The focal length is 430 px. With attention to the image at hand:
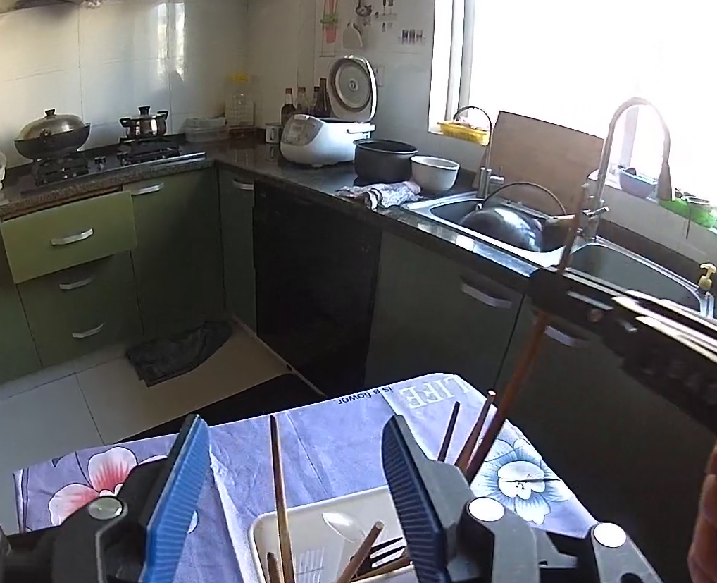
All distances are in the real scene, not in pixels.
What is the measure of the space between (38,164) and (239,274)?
97.9 centimetres

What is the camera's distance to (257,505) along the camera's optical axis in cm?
40.9

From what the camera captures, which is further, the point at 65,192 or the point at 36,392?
the point at 36,392

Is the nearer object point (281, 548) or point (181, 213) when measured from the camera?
point (281, 548)

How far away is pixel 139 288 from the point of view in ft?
5.168

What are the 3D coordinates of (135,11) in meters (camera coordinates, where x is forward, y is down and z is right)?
(1.538, -1.359, -0.983)

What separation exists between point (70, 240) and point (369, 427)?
3.961ft

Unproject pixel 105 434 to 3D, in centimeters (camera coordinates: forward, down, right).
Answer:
(128.4, 50.4, -88.6)

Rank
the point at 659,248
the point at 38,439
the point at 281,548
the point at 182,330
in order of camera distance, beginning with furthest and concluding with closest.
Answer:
1. the point at 182,330
2. the point at 38,439
3. the point at 659,248
4. the point at 281,548

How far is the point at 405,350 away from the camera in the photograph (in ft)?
3.731

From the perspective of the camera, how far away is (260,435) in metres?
0.500

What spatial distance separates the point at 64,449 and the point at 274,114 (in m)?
1.772

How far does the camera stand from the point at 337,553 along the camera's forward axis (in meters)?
0.261

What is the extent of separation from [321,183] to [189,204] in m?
0.630

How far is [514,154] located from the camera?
1.285m

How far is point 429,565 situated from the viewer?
77 mm

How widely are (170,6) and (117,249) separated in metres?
1.307

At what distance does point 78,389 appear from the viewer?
144.7cm

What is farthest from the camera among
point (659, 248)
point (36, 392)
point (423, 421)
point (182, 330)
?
point (182, 330)

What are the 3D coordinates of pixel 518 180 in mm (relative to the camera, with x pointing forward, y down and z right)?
(1262, -345, 504)

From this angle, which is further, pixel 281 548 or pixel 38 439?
pixel 38 439

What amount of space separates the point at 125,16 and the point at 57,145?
789mm

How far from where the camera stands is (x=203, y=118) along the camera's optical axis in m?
2.020
